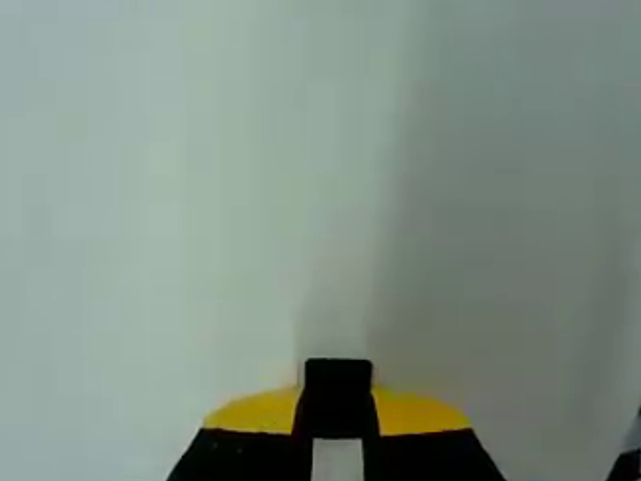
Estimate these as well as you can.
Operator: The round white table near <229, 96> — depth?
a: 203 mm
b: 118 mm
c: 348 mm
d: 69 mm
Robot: b
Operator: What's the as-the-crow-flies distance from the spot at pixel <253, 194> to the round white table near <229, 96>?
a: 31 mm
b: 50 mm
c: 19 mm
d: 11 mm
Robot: a
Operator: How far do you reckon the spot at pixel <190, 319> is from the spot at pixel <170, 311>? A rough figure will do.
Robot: 7 mm.
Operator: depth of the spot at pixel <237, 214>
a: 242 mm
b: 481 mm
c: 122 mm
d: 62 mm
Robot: c
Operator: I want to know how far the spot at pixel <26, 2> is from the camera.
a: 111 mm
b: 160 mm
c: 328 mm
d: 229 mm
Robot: a
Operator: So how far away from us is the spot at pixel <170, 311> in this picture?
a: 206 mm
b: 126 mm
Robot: b
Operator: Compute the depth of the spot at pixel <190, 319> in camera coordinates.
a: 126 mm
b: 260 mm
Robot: a
